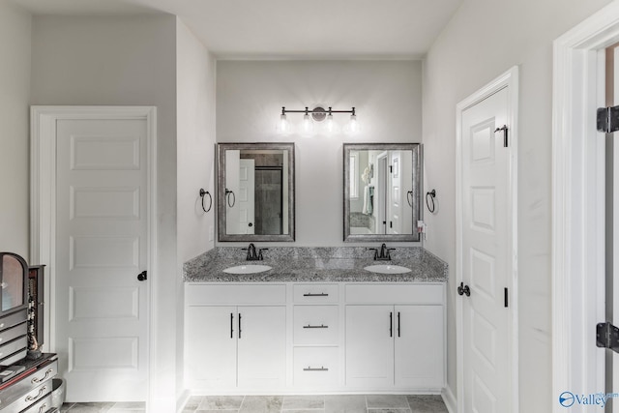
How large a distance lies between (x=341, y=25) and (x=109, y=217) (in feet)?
6.83

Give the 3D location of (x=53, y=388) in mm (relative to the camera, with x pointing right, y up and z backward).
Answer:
(-1616, -1149, -2256)

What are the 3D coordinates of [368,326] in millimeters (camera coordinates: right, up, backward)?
(425, -856, -2549)

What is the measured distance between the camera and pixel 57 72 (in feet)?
7.86

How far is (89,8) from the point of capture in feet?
7.54

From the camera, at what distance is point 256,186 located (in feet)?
10.4

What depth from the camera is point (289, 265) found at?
3021 millimetres

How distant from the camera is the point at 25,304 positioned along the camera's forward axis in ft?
6.40

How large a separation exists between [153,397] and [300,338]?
40.9 inches

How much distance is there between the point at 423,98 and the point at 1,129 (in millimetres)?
3039

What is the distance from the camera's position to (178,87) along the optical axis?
2398mm

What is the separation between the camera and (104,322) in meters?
2.44

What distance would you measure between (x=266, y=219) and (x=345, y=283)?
3.25 ft

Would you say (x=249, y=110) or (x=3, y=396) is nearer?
(x=3, y=396)

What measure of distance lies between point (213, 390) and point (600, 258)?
7.99ft

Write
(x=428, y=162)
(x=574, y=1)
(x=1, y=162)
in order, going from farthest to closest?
(x=428, y=162), (x=1, y=162), (x=574, y=1)

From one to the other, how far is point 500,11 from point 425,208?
1.67m

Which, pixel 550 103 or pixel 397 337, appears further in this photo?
pixel 397 337

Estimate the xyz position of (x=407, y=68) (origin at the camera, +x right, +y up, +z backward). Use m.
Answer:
(0.86, 1.21, -3.13)

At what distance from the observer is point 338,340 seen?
2.55 m

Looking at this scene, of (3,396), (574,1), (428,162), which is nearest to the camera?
(574,1)

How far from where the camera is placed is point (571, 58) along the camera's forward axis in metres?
1.22

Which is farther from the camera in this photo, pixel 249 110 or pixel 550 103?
pixel 249 110
